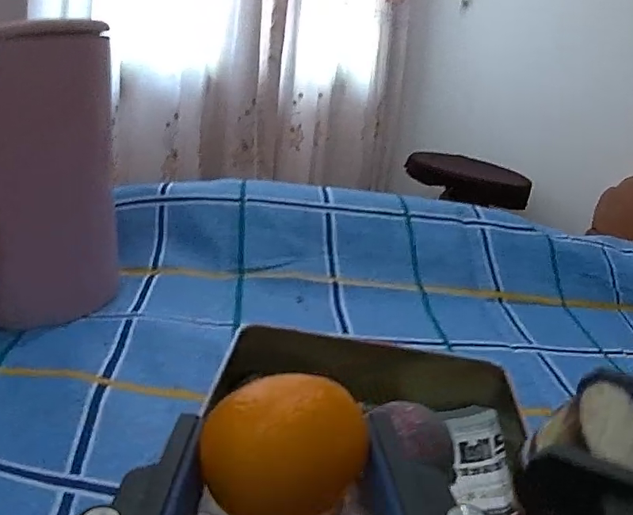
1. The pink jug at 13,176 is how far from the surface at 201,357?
They're about 17.2 centimetres apart.
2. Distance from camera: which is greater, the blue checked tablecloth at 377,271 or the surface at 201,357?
The blue checked tablecloth at 377,271 sits farther back.
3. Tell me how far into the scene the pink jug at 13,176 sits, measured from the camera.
Maybe 26.4 centimetres.
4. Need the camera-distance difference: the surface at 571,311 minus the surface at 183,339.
It's 11.5 centimetres deeper.
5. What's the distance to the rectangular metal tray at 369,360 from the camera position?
Depth: 25.8 centimetres.
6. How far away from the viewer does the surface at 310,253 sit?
The surface at 310,253 sits about 42.6 centimetres away.
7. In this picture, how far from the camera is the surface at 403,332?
About 35.9 centimetres from the camera.
